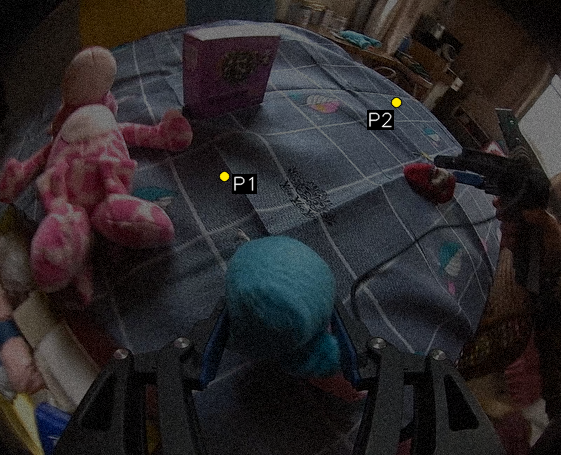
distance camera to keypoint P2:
41 centimeters
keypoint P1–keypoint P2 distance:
51 centimeters
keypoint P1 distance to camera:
20 centimeters
